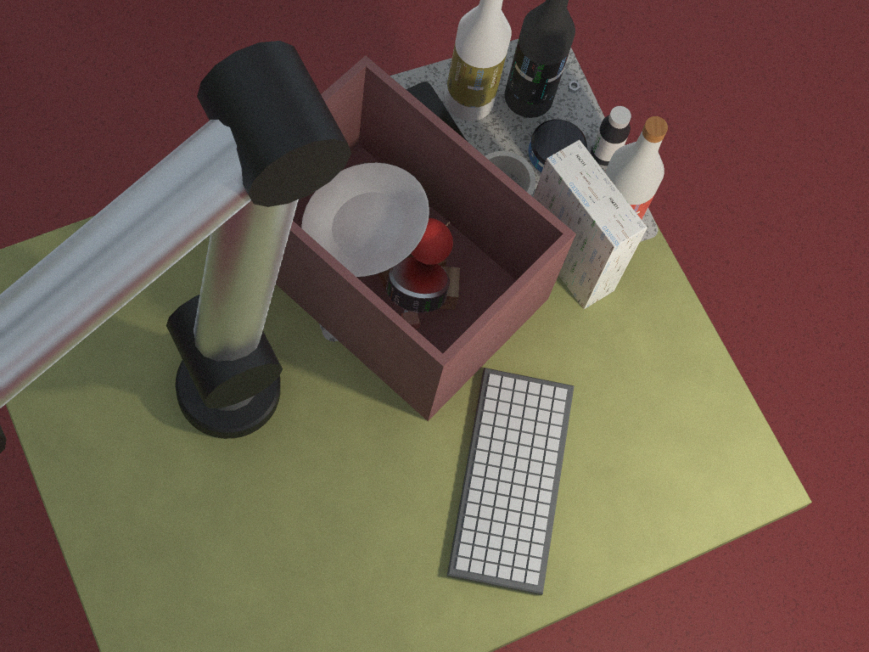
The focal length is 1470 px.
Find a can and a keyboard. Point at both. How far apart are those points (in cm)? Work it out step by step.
Can: at (417, 285), depth: about 200.3 cm
Keyboard: at (511, 482), depth: about 200.7 cm
Offset across the image: about 29.8 cm
Depth offset = 200.7 - 200.3 = 0.4 cm
Distance = sqrt(offset across the image^2 + depth offset^2) = sqrt(29.8^2 + 0.4^2) = 29.8 cm
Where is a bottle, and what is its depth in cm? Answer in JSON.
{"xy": [611, 135], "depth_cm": 214.4}
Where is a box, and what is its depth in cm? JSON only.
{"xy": [591, 222], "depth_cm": 195.4}
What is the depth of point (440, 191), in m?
2.10
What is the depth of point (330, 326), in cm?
205.4
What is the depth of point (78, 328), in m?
1.40
